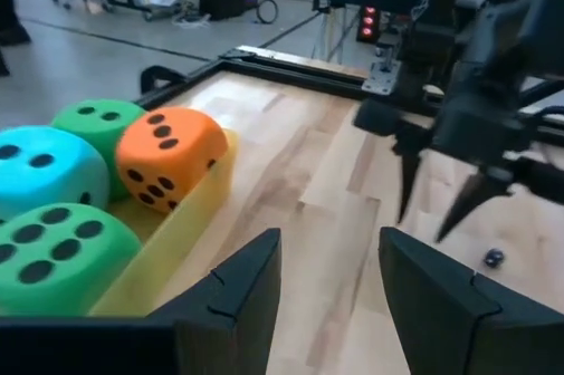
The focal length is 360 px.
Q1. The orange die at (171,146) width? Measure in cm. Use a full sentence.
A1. A gripper closing on the orange die at (171,146) needs an opening of about 10.2 cm.

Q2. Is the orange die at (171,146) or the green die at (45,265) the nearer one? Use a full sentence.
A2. Looking at the orange die at (171,146) and the green die at (45,265), the camera sits closer to the green die.

